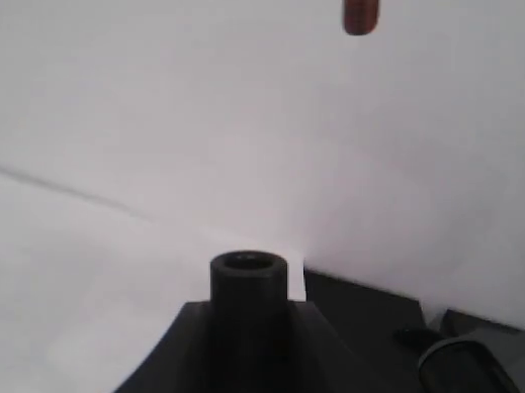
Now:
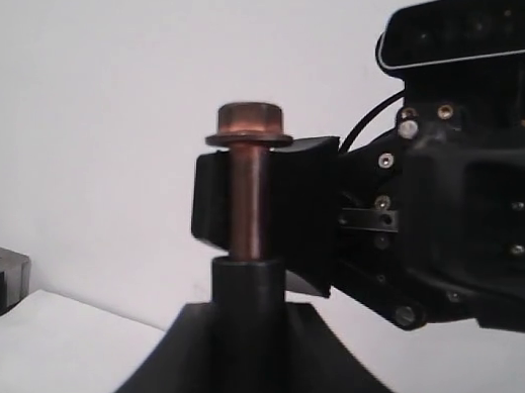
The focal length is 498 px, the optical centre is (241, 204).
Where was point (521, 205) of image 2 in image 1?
moved
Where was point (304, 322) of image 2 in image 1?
on the gripper
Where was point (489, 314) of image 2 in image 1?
moved
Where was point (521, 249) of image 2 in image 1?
out of view
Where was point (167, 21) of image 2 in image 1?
out of view
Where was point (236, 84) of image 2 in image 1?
out of view
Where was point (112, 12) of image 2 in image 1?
out of view
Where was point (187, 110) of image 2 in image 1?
out of view
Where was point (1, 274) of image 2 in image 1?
out of view
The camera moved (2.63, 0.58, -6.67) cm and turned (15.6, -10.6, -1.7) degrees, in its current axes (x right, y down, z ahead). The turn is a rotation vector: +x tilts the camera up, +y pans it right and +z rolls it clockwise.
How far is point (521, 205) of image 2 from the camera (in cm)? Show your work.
Same point in image 1: it moved, so can't triangulate
Estimated depth ≈ 14.6 cm
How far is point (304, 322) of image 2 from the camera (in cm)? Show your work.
Same point in image 1: it moves with the camera, so can't triangulate
Estimated depth ≈ 10.2 cm
